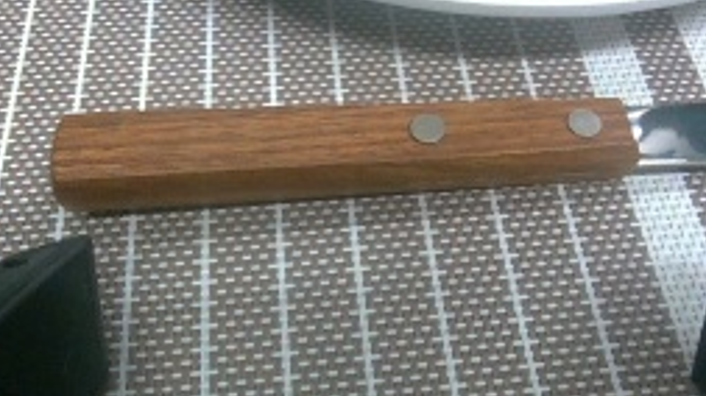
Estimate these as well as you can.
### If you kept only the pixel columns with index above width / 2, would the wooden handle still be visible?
no

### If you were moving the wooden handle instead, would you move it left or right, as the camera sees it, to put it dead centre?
right

